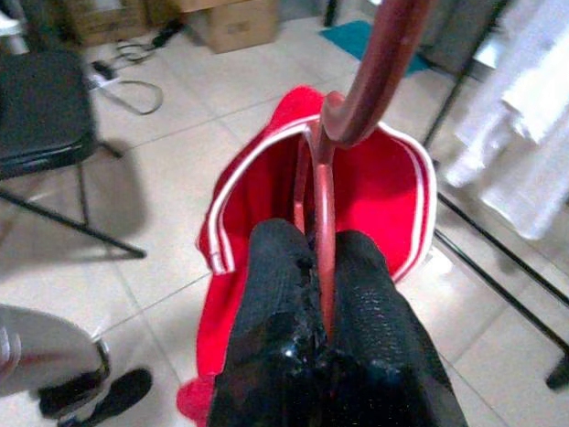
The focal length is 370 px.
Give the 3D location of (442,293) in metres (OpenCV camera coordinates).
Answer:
(0.424, 0.214, 0.988)

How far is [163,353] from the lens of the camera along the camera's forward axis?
84.1cm

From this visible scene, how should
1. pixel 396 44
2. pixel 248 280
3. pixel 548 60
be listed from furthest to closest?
pixel 548 60 → pixel 248 280 → pixel 396 44

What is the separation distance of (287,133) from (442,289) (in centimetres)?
101.4

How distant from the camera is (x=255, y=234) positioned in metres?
0.087

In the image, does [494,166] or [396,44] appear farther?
[494,166]

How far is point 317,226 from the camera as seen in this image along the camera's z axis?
8.0 cm

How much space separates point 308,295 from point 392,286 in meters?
0.017

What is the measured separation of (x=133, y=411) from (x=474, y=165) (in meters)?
0.933

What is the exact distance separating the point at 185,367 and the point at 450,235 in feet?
2.737

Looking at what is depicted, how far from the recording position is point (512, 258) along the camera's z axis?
1.082 metres

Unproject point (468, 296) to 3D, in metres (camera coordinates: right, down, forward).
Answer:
(0.499, 0.226, 0.993)

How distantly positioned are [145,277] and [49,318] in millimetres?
472

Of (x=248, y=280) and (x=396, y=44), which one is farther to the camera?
(x=248, y=280)

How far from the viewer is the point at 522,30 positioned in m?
0.787

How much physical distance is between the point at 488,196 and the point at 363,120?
1034 mm

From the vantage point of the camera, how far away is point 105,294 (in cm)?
90.6

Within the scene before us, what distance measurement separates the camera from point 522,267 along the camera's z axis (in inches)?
41.95

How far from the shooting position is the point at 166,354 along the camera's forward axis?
84.0cm

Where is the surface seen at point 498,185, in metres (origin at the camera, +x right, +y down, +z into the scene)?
(0.534, -0.071, 0.912)

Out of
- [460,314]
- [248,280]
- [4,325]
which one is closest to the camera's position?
[248,280]

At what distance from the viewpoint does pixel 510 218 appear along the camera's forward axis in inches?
35.62

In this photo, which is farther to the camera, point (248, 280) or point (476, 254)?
point (476, 254)
